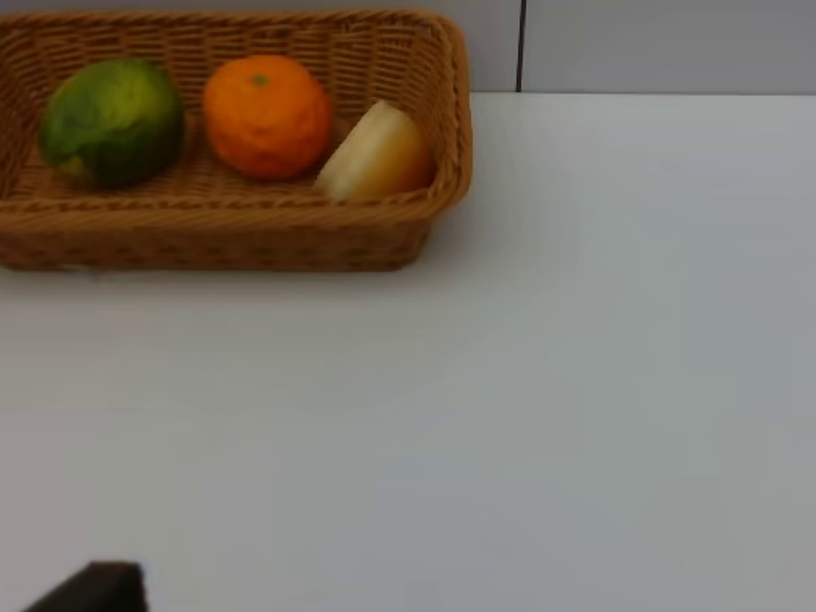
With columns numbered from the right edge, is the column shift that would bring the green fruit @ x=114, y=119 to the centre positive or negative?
negative
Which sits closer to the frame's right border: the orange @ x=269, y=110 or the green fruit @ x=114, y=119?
the orange
